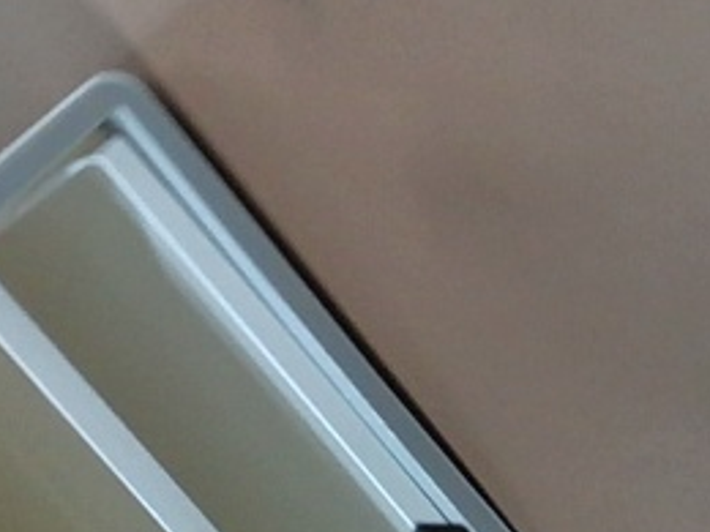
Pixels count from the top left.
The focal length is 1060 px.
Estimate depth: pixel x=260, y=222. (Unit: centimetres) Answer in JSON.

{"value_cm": 36.9}

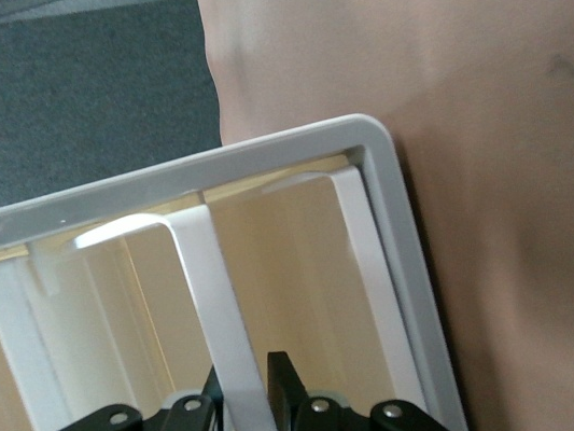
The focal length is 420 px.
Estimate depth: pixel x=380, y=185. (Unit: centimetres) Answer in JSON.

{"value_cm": 17.3}

